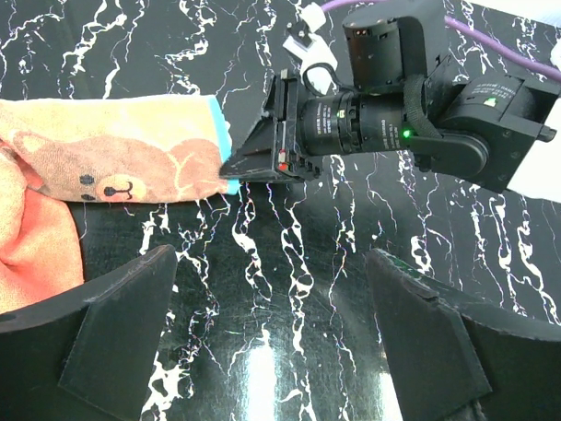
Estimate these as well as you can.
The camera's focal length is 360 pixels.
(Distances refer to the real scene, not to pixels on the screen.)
The vector from point (461,92) to point (157,174) has a length of 11.5 inches.
Between point (507,366) and point (259,300), the distance is 12.5 inches.
Along the camera's viewing axis, point (1,283) is 10.3 inches out.
The camera is separated from point (507,366) by 2.4 inches.
